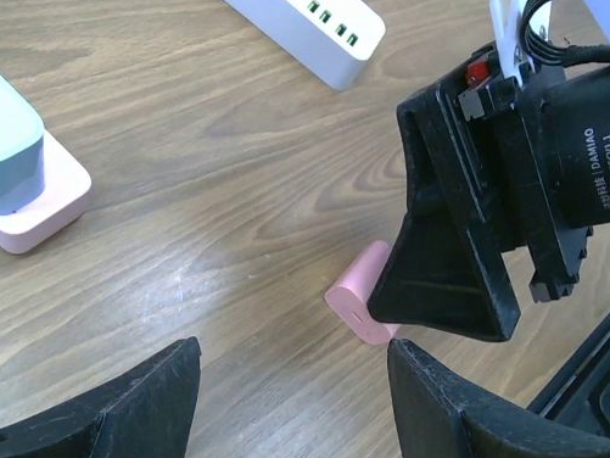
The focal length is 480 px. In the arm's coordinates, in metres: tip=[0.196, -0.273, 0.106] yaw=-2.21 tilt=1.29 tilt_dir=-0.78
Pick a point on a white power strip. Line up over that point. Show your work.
White power strip: pixel (331, 33)
Going straight down, the gripper lands at: (213, 394)
Offset right in the picture ≈ 0.047 m
Offset up in the picture ≈ 0.219 m
Picture right, in the arm's axes = (cos(yaw), sin(yaw)) = (cos(-2.21), sin(-2.21)) = (-0.597, -0.803)
Picture up, in the arm's axes = (-sin(yaw), cos(yaw)) = (0.803, -0.597)
Move = offset right · picture right + offset up · picture up = 0.047 · (-0.597, -0.803) + 0.219 · (0.803, -0.597) = (0.148, -0.168) m
Target = tip + move = (0.196, -0.273) + (0.148, -0.168) = (0.344, -0.441) m
Length of the move = √(0.148² + (-0.168)²) = 0.224 m
Lined up before moving (within 0.02 m)? 0.224 ≥ 0.02, so no
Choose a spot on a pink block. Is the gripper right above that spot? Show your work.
Pink block: pixel (346, 297)
Going straight down, the gripper lands at: (213, 394)
Offset right in the picture ≈ 0.065 m
Offset up in the picture ≈ 0.055 m
Picture right, in the arm's axes = (cos(yaw), sin(yaw)) = (cos(-2.21), sin(-2.21)) = (-0.597, -0.803)
Picture up, in the arm's axes = (-sin(yaw), cos(yaw)) = (0.803, -0.597)
Move = offset right · picture right + offset up · picture up = 0.065 · (-0.597, -0.803) + 0.055 · (0.803, -0.597) = (0.005, -0.085) m
Target = tip + move = (0.196, -0.273) + (0.005, -0.085) = (0.201, -0.358) m
Length of the move = √(0.005² + (-0.085)²) = 0.085 m
Lined up (within 0.02 m)? 0.085 ≥ 0.02, so no
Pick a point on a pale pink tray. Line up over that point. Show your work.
Pale pink tray: pixel (21, 230)
Going straight down, the gripper lands at: (213, 394)
Offset right in the picture ≈ -0.090 m
Offset up in the picture ≈ 0.054 m
Picture right, in the arm's axes = (cos(yaw), sin(yaw)) = (cos(-2.21), sin(-2.21)) = (-0.597, -0.803)
Picture up, in the arm's axes = (-sin(yaw), cos(yaw)) = (0.803, -0.597)
Move = offset right · picture right + offset up · picture up = -0.090 · (-0.597, -0.803) + 0.054 · (0.803, -0.597) = (0.097, 0.040) m
Target = tip + move = (0.196, -0.273) + (0.097, 0.040) = (0.293, -0.233) m
Length of the move = √(0.097² + 0.040²) = 0.105 m
Lined up before moving (within 0.02 m)? 0.105 ≥ 0.02, so no
